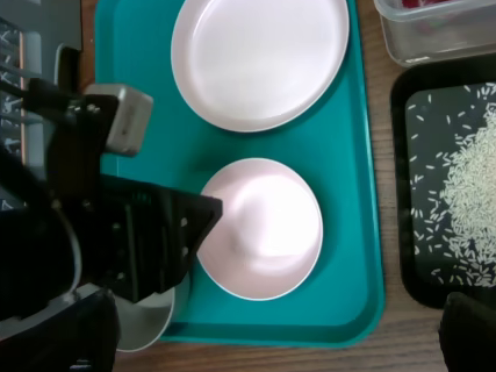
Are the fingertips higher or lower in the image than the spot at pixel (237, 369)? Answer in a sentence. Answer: The fingertips are higher in the image.
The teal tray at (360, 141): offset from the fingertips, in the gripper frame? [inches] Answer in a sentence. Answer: You'd move 2.9 inches to the right, 1.7 inches down and 9.9 inches forward.
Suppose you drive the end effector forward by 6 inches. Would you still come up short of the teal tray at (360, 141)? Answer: yes
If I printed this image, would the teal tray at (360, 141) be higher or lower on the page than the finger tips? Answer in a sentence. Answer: In the image, the teal tray at (360, 141) appears higher than the finger tips.
